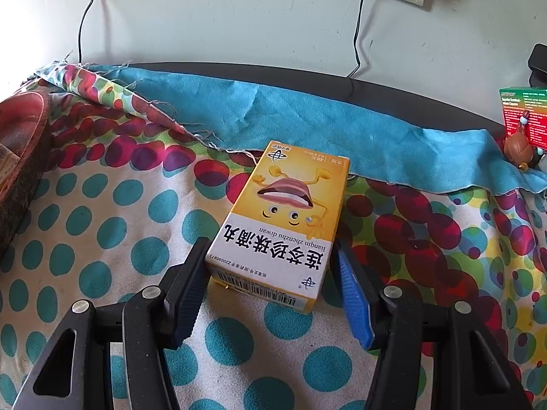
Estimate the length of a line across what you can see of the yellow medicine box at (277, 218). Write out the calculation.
Physical size ≈ 4.9 cm
Edge pixels: (234, 204), (334, 238)
Size in the image = √((334 − 234)² + (238 − 204)²) = 106 px
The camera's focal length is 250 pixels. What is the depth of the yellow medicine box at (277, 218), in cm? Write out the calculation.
Distance from the camera = focal length × physical size ÷ size in the image = 250 × 4.9 ÷ 106 = 11.6 cm
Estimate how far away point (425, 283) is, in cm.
12.3
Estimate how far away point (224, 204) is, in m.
0.158
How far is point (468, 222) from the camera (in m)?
0.146
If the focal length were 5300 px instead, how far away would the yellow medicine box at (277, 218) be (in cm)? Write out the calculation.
Distance from the camera = focal length × physical size ÷ size in the image = 5300 × 4.9 ÷ 106 = 245.0 cm
